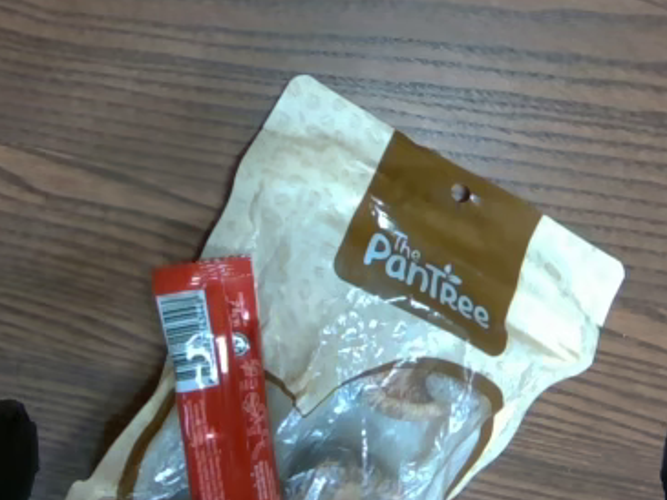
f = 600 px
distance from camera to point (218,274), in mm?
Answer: 202 millimetres
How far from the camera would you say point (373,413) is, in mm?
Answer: 211 millimetres
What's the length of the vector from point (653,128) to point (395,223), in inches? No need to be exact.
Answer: 5 inches
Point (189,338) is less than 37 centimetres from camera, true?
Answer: Yes
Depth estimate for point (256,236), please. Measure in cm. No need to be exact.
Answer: 21 centimetres
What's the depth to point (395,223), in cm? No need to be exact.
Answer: 21 centimetres
